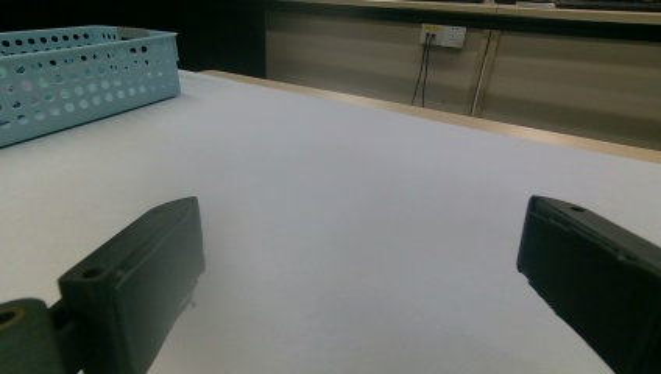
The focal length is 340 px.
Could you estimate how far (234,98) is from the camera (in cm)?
48.0

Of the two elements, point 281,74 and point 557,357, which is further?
point 281,74

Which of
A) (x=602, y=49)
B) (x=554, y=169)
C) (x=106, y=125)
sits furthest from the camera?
(x=602, y=49)

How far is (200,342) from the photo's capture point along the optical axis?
16.8 centimetres

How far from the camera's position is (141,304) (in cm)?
6.2

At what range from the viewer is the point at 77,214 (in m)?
0.253

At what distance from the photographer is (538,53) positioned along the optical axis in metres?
1.262

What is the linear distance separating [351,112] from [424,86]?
1158 millimetres

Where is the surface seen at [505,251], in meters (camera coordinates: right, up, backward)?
(0.116, -0.043, -0.223)

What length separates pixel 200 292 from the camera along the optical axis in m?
0.194

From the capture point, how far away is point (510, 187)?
29.0cm

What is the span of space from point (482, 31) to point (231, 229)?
139.3 cm

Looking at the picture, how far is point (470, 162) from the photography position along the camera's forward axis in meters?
0.330

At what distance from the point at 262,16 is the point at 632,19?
1.234 m

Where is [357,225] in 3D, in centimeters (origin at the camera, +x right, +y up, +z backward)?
(2.0, -2.8, -24.6)

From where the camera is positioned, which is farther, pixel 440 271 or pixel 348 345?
pixel 440 271

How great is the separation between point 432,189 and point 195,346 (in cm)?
21.0
